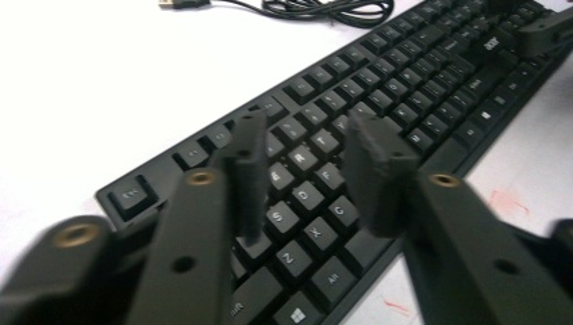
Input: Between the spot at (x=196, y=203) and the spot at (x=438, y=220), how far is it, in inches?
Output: around 2.2 inches
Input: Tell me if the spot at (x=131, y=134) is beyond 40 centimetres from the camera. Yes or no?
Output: no
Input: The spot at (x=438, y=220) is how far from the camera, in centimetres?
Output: around 6.4 centimetres
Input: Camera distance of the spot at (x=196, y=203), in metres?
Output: around 0.070 metres
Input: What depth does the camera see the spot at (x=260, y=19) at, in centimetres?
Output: around 26.9 centimetres
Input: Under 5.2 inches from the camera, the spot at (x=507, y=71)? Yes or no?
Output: no
